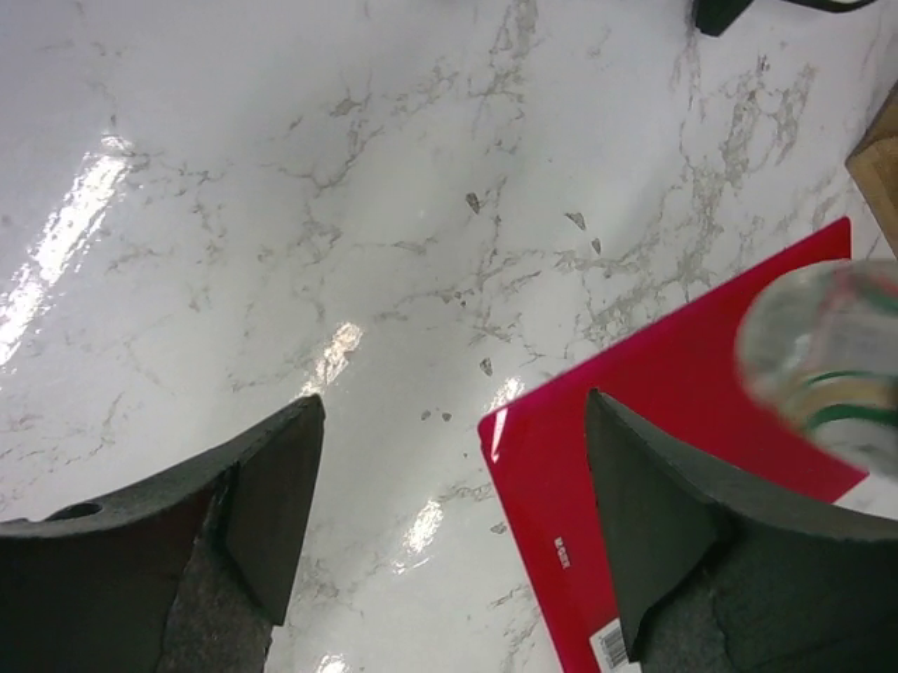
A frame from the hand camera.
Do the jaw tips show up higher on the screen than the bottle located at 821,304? no
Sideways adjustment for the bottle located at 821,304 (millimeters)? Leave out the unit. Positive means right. 129
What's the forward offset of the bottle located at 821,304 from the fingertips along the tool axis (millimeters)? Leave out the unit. 49
